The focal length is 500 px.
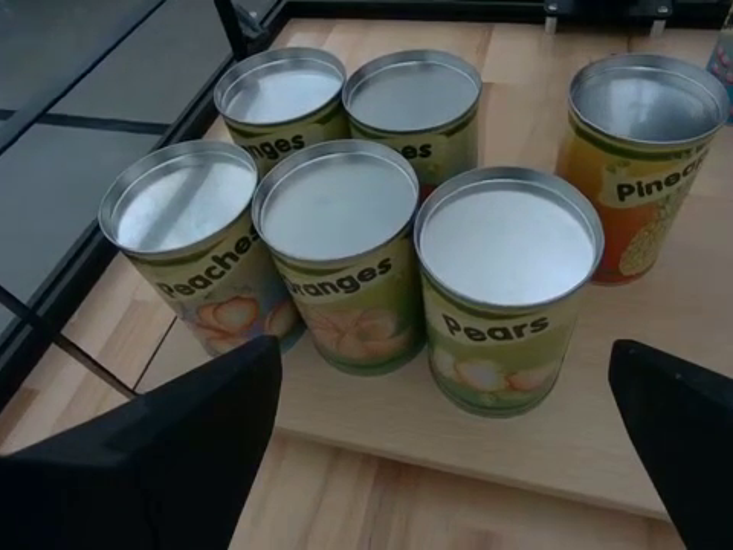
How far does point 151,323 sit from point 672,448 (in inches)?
13.63

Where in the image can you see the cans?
(498, 329)

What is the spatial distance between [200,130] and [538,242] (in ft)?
1.342

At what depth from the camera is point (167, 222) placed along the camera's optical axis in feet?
0.702

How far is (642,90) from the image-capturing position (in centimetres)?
22.3

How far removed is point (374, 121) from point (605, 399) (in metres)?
0.176

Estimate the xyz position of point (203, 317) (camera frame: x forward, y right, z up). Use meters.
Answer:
(0.239, -0.075, -0.020)

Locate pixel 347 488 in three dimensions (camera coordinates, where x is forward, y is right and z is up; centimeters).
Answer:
(26.6, -1.0, -11.5)

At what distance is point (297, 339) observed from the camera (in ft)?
0.919

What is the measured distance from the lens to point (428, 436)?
0.237 m

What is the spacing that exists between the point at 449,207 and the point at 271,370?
11.8cm

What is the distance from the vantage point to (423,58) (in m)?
0.264

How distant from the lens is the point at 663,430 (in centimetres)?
8.4

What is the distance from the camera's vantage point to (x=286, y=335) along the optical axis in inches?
10.70

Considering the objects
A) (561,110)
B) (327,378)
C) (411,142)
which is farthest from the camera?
(561,110)

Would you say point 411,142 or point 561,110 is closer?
point 411,142

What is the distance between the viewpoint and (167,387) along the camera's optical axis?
8.2cm

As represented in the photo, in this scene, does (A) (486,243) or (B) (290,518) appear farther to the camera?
(B) (290,518)
